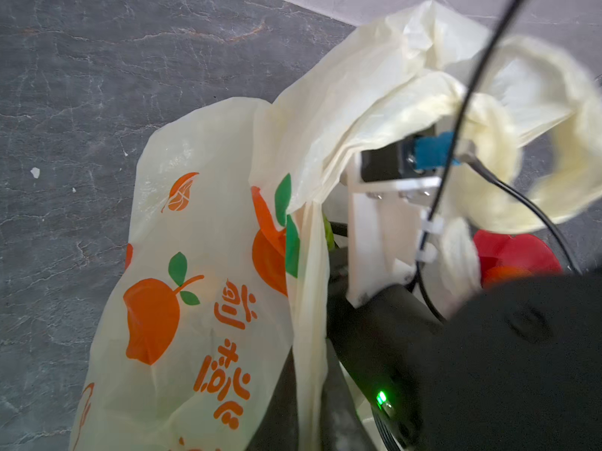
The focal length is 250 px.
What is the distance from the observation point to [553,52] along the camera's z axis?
0.286ft

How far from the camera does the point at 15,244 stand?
0.221 m

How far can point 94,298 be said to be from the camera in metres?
0.225

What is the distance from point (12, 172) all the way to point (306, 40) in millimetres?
378

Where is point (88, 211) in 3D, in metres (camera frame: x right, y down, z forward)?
(-0.196, -0.012, 0.241)

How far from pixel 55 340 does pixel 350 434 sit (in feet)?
0.855

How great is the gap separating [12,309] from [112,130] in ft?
0.546

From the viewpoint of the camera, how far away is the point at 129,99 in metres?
0.281

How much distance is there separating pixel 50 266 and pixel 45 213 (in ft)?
0.151

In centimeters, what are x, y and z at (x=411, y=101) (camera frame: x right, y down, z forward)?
(3.8, -3.9, 8.2)

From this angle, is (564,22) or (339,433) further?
(564,22)

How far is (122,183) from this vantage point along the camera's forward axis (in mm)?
256

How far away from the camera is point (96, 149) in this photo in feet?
0.846

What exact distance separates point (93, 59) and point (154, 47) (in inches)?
2.55

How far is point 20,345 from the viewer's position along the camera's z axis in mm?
206

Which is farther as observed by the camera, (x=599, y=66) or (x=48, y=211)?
(x=599, y=66)

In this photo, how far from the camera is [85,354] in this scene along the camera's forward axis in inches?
8.43

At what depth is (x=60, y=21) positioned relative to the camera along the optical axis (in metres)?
0.284

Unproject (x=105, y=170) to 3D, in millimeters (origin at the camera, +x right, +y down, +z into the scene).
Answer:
(-191, -51, 255)

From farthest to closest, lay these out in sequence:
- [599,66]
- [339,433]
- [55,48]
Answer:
[599,66] → [55,48] → [339,433]

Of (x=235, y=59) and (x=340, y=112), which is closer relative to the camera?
(x=340, y=112)

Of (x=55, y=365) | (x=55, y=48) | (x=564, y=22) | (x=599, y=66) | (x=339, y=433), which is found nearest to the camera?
(x=339, y=433)

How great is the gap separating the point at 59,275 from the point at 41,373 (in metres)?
0.068
